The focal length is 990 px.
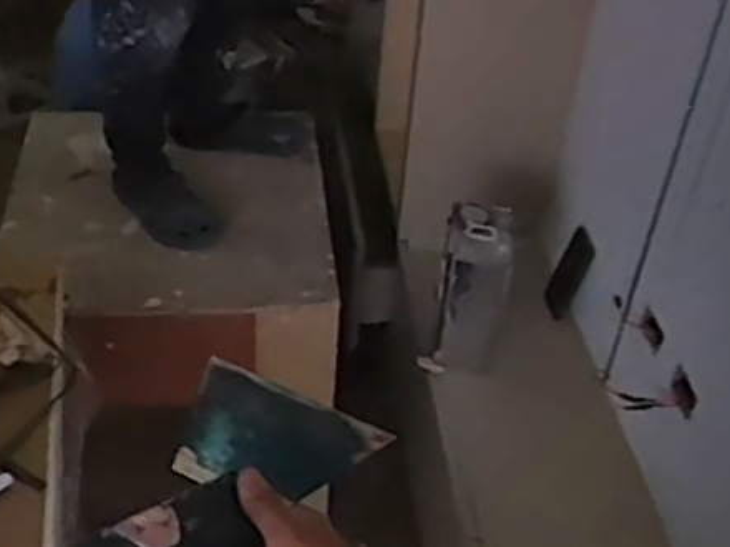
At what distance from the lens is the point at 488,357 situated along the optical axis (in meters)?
1.76

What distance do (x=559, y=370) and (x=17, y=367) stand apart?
991mm

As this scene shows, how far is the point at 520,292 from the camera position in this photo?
209.9 centimetres

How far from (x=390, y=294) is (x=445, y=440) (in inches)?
20.82

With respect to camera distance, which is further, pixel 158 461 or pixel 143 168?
pixel 158 461

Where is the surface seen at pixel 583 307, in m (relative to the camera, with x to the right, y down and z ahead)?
(0.401, 0.063, 1.829)

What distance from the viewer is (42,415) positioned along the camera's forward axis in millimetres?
1178

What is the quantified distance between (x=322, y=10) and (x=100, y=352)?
1.59m

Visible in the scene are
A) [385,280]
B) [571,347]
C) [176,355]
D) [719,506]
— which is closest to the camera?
[719,506]

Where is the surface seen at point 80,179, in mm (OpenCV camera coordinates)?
(-536, -177, 1851)

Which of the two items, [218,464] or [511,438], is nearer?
[218,464]

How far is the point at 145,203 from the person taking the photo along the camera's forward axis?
1696 mm

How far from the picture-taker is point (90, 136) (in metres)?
1.91

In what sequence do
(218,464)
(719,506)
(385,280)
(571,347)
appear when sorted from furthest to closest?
(385,280) > (571,347) > (719,506) > (218,464)

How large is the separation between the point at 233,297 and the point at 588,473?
0.71 meters

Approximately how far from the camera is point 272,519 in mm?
592

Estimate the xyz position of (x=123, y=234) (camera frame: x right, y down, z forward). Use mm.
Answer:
(-414, -67, 1687)

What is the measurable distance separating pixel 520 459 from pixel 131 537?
130.3 cm

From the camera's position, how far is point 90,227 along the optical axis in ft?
5.63

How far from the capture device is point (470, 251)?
1.62 m

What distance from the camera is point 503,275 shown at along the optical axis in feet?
5.31

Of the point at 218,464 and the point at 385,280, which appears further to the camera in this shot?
the point at 385,280

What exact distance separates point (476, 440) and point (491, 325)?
0.20 metres
